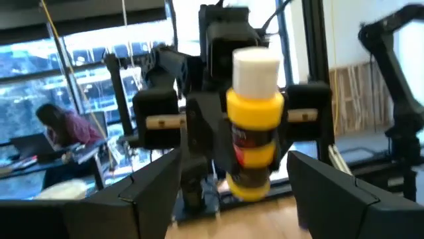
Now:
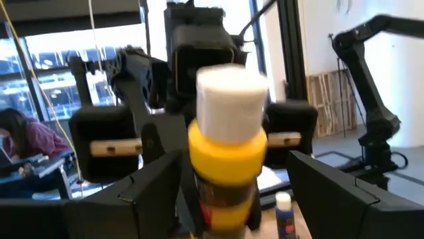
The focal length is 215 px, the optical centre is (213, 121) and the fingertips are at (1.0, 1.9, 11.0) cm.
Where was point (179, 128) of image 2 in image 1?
[215, 103]
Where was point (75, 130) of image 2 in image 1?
[136, 107]
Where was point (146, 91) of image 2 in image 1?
[180, 81]
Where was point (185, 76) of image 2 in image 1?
[218, 63]
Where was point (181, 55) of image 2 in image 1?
[215, 46]
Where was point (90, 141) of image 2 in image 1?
[146, 116]
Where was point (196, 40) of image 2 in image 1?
[226, 33]
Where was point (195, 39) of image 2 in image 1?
[225, 33]
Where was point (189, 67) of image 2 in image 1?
[221, 56]
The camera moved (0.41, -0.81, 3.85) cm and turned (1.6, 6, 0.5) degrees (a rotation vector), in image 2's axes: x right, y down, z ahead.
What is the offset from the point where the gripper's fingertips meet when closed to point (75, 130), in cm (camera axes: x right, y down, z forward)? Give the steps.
Match in image 1: (136, 107)
Lens distortion: small
With the camera's turn undone = (136, 107) rotated by (-1.6, -6, -0.5) degrees = (110, 113)
Disparity in x = 110 - 75 = 35 px
Pixels from centre = 110 - 213 = -103 px
Depth = (focal length * move right - pixels from centre * move ahead) / disparity = (215 * 0.41 - (-103) * 3.85) / 35 = (88.15 - (-396.55)) / 35 = 484.7 / 35 = 13.8 cm
Right of the camera ≈ -9.0 cm
Down from the camera ≈ 0.6 cm
From the fingertips = (right, down, depth) - fingertips = (-9.0, 0.6, 13.8) - (1.0, 1.9, 11.0) = (-10.0, -1.3, 2.8) cm
Between the fingers? no
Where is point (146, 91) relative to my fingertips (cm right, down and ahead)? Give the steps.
Match in image 1: (180, 81)
Lens distortion: small
With the camera's turn undone = (180, 81) rotated by (-1.6, -6, -0.5) degrees = (156, 87)
Disparity in x = 156 - 146 = 10 px
Pixels from centre = 156 - 213 = -57 px
Depth = (focal length * move right - pixels from centre * move ahead) / disparity = (215 * 0.41 - (-57) * 3.85) / 10 = (88.15 - (-219.45)) / 10 = 307.6 / 10 = 30.8 cm
Right of the camera = (x - centre x) * depth / focal length = (146 - 213) * 30.8 / 215 = -9.6 cm
Down from the camera = (y - centre y) * depth / focal length = (91 - 121) * 30.8 / 215 = -4.3 cm
From the fingertips = (right, down, depth) - fingertips = (-9.6, -4.3, 30.8) - (1.0, 1.9, 11.0) = (-10.6, -6.2, 19.8) cm
Between the fingers? no
